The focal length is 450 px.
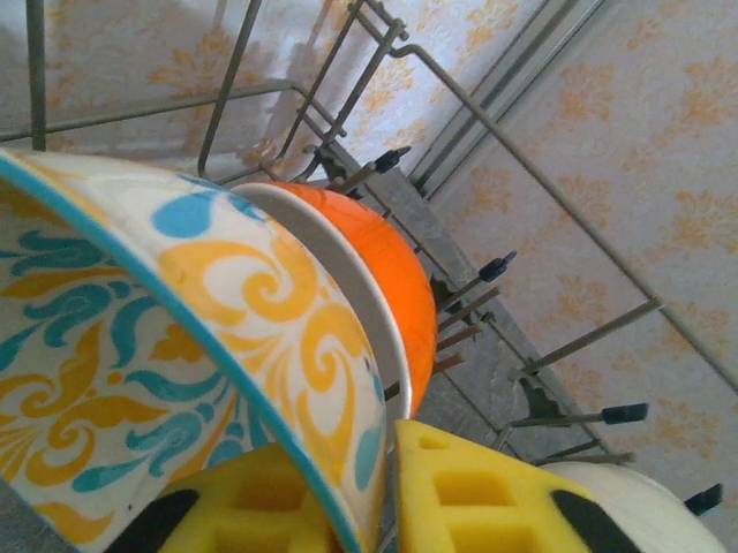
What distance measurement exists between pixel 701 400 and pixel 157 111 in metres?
0.47

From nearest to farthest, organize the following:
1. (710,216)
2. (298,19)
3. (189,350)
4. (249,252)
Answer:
(249,252), (189,350), (298,19), (710,216)

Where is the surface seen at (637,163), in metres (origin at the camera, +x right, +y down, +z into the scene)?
(0.219, -0.091, 0.372)

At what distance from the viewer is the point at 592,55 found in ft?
1.22

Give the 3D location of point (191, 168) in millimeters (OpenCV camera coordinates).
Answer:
(-115, -66, 285)

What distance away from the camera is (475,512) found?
59 millimetres

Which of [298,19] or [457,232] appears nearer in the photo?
[298,19]

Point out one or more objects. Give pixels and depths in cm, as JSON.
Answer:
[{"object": "patterned bowl", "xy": [138, 346], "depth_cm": 12.9}, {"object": "orange bowl", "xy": [386, 271], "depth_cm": 14.1}]

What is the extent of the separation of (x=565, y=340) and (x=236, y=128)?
14.50 inches

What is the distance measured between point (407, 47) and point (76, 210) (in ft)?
0.71

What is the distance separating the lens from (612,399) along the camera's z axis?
1.442ft

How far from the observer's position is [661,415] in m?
0.41

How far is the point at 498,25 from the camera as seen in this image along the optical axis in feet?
1.17

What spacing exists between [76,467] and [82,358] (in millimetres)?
30

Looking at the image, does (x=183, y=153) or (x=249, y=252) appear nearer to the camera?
(x=249, y=252)

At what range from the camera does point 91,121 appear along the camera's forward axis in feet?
0.70

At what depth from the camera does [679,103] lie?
0.34 metres

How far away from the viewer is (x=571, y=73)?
387mm
